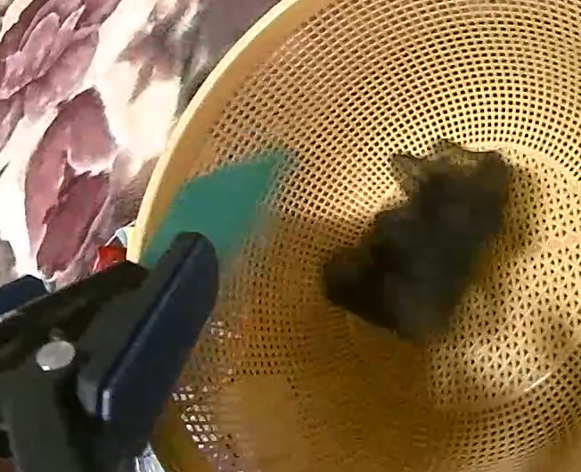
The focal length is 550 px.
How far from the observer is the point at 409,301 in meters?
0.27

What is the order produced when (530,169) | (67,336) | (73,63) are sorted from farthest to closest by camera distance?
(73,63)
(530,169)
(67,336)

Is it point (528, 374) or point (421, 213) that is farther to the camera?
point (421, 213)

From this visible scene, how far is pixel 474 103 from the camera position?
0.27 meters

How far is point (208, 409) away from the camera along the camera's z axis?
0.25 m

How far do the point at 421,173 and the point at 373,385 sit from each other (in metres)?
0.12

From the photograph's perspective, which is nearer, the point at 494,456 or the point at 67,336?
the point at 67,336

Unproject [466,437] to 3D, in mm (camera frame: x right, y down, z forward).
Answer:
(76, 98, 238)

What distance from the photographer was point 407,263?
27.8 centimetres

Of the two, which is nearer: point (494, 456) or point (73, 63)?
point (494, 456)

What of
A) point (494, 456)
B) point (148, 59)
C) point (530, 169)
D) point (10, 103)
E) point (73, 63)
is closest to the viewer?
point (494, 456)

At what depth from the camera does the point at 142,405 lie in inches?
3.49

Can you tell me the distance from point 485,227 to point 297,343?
0.12 meters

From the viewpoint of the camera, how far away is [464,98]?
273 mm

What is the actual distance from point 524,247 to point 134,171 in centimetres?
34.1

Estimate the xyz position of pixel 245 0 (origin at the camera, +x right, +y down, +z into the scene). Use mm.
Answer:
(-48, -218, 486)

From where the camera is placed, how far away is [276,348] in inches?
11.30

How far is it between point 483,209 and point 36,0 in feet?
3.21

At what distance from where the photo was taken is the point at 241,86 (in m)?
0.30

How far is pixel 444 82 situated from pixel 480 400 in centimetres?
16.4

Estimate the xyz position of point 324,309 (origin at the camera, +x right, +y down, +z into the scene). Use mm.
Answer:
(18, 40, 300)

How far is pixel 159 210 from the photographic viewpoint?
29.4 cm

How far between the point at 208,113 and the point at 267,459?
0.597 feet
